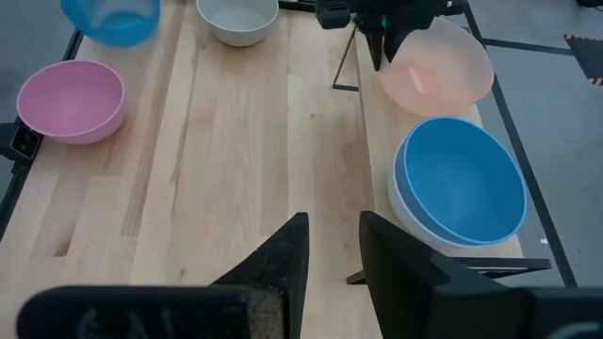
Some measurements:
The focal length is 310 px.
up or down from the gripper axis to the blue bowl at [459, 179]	down
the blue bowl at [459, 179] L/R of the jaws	right
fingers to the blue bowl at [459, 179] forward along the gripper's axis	26.2 centimetres
